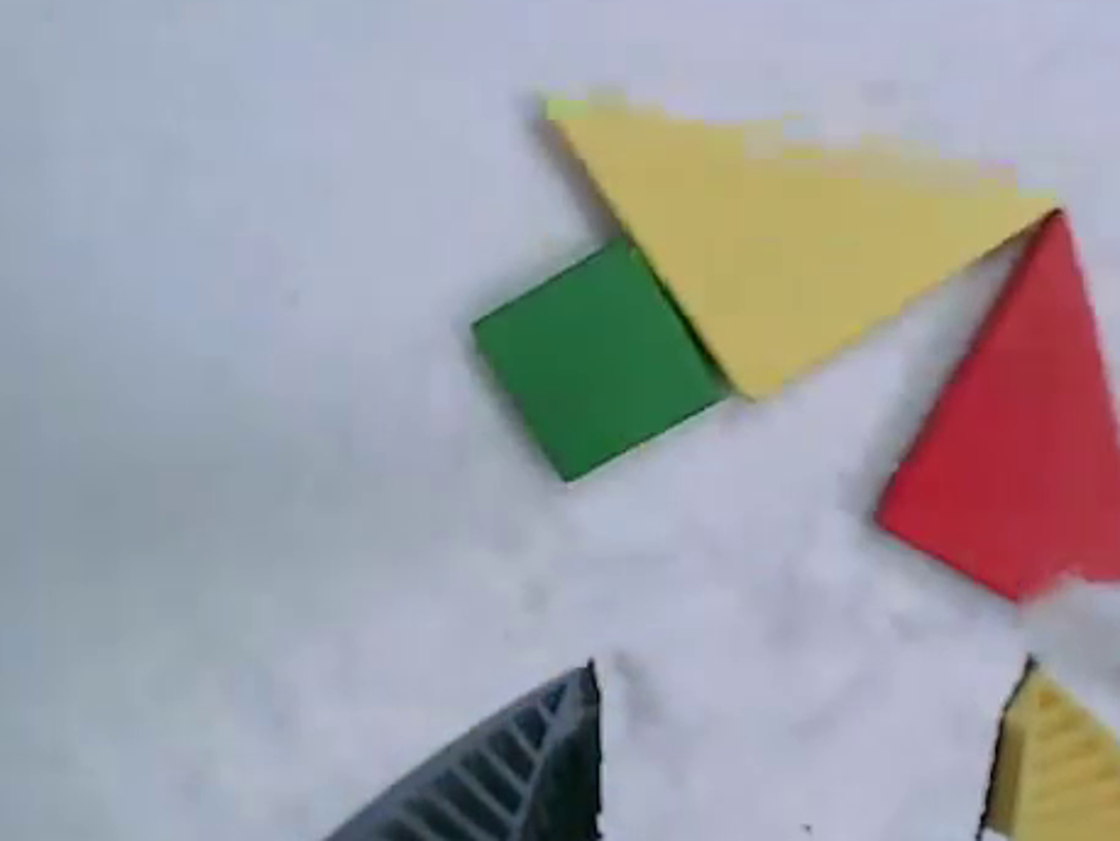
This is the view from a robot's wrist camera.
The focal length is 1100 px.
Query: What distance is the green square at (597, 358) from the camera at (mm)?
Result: around 206 mm
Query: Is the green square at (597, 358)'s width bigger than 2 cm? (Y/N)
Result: Y
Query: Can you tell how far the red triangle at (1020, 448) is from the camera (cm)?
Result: around 20.7 cm
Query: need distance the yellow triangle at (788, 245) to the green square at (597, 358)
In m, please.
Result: around 0.041 m
